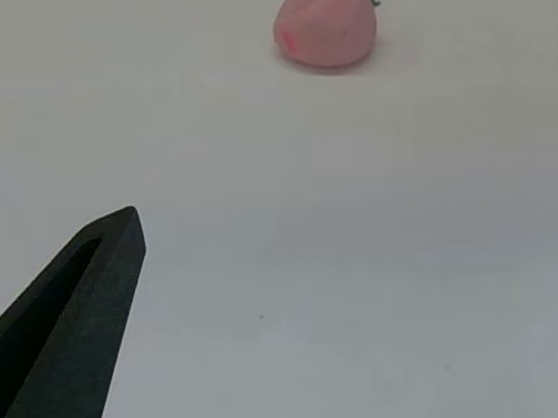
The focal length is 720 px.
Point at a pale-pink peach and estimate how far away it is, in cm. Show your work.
Location: (326, 23)
Edges: (277, 17), (375, 17)
Span in pixels = 375 − 277 = 98 px
Real span ≈ 5.7 cm
Depth = focal length × real span / span in pixels = 720 × 5.7 / 98 = 41.9 cm
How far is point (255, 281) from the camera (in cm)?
30.6
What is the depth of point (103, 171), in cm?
35.0
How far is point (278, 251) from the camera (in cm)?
31.8
